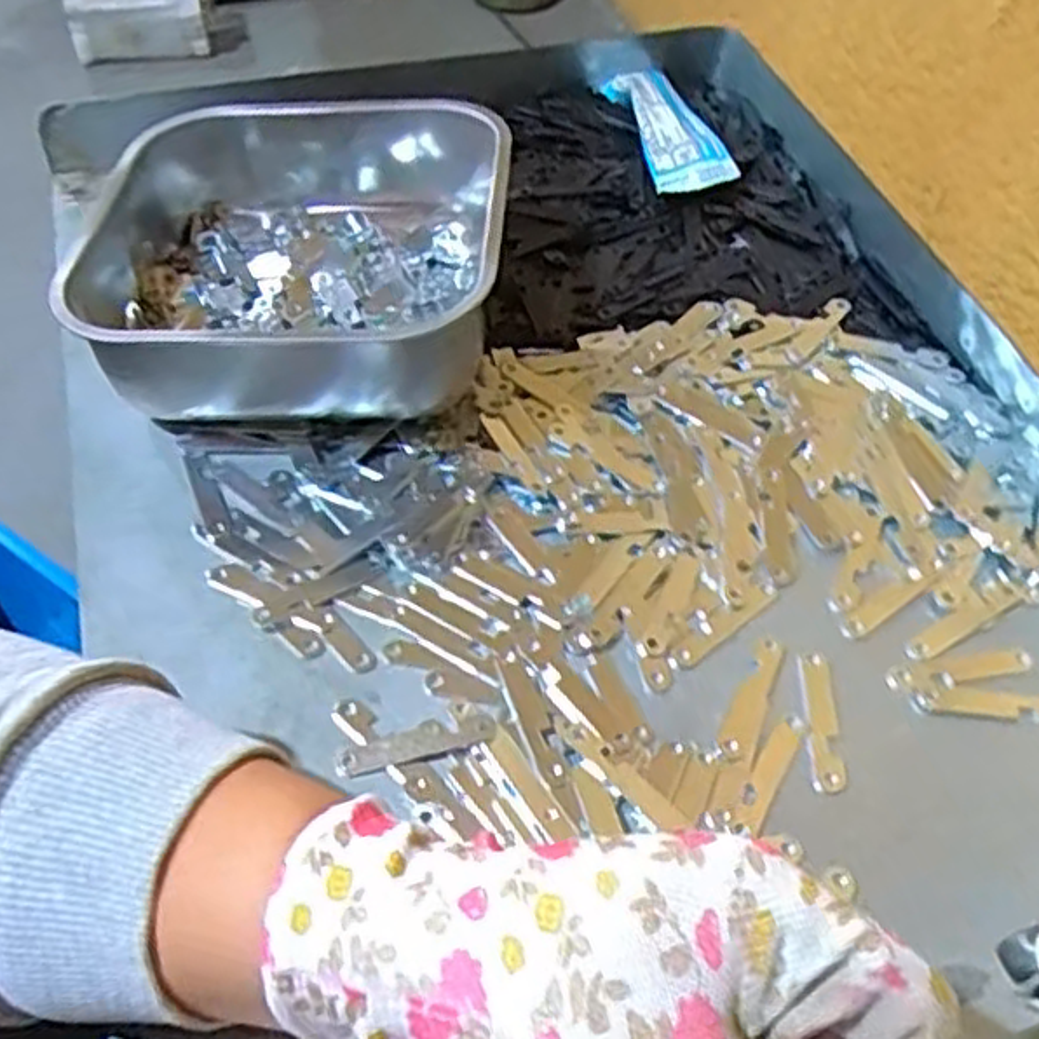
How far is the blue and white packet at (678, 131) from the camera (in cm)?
57.9
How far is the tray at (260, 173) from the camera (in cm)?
47.6
